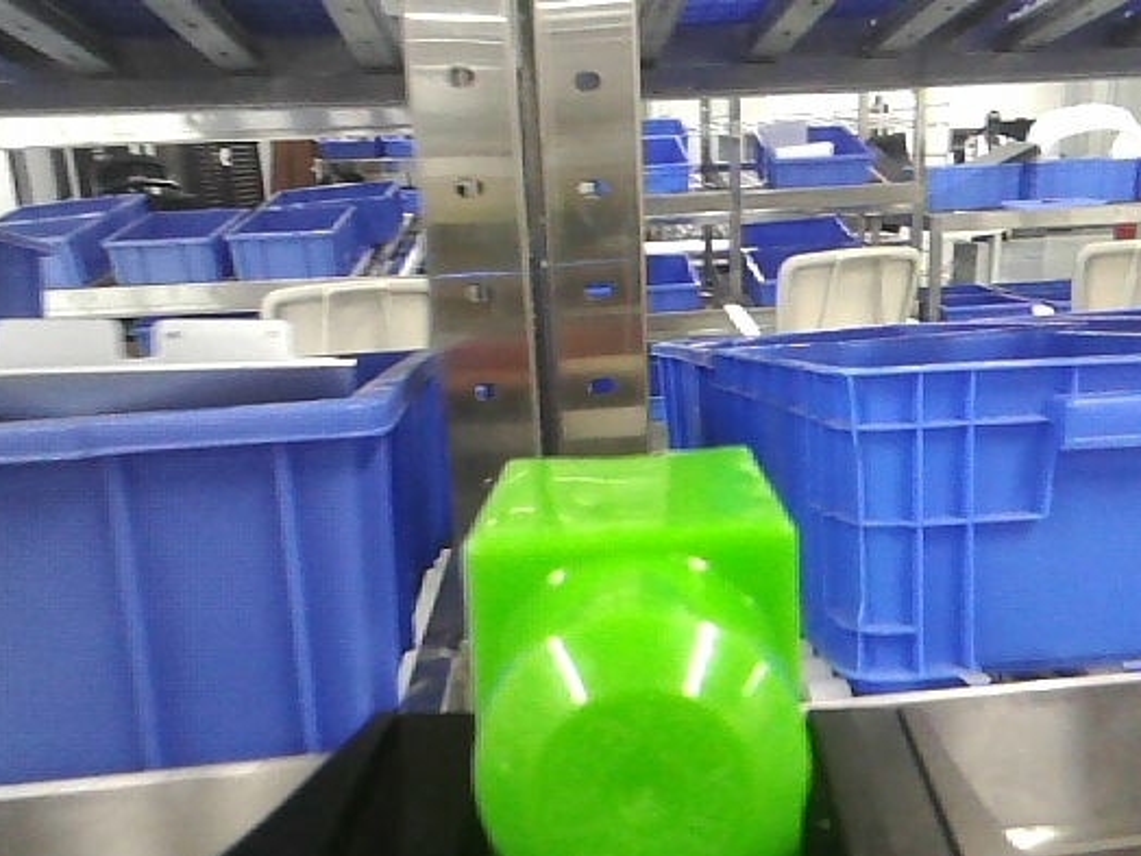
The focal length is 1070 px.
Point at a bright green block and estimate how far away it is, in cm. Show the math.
Position in the image: (636, 722)
Endpoints: (474, 758), (809, 744)
Size in the image = sqrt((809 - 474)**2 + (758 - 744)**2) = 335 px
Physical size ~ 2.8 cm
Distance from the camera = focal length * physical size / size in the image = 1070 * 2.8 / 335 = 8.9 cm
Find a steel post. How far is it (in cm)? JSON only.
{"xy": [525, 242], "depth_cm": 50.4}
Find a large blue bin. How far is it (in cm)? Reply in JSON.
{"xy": [1024, 491], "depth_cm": 52.7}
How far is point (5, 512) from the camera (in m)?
0.409
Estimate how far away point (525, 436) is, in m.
0.527
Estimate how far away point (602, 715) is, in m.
0.085
